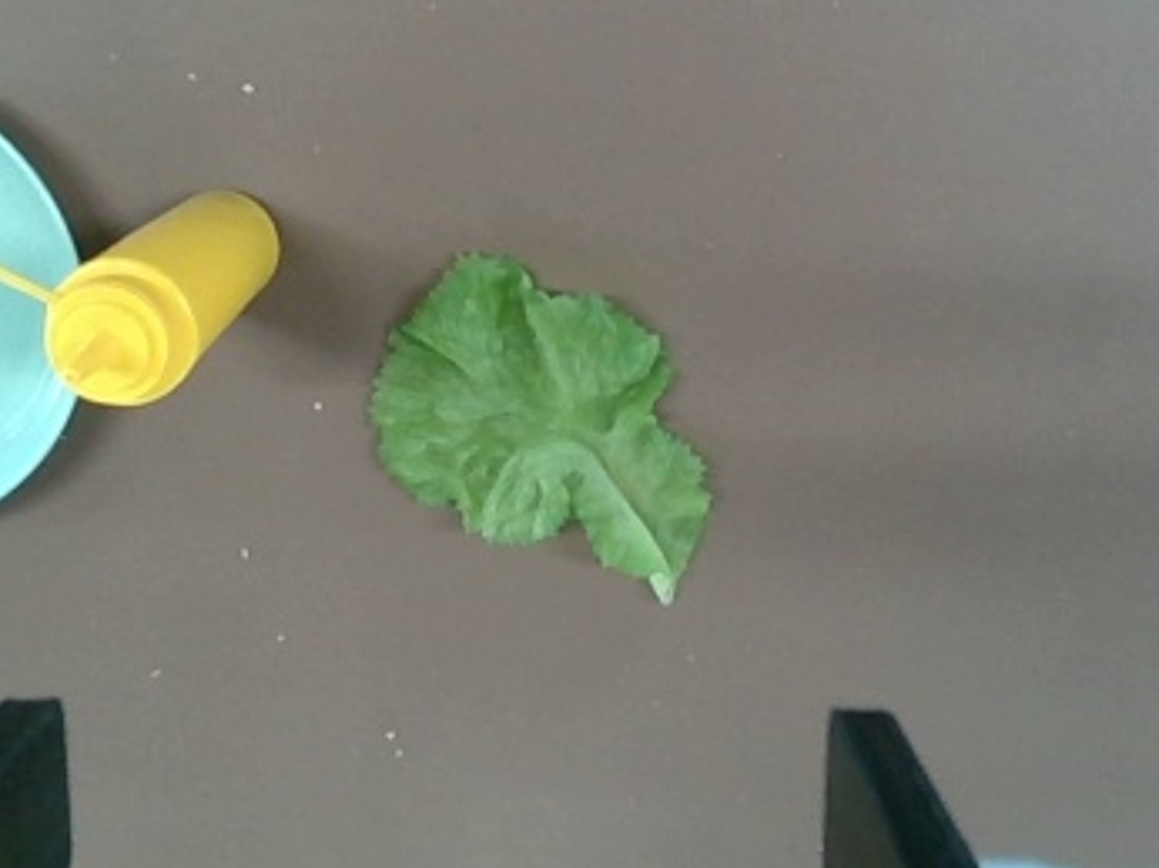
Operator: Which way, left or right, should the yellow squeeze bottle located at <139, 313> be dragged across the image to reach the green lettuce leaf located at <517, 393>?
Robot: right
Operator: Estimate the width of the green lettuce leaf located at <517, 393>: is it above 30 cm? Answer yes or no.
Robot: no
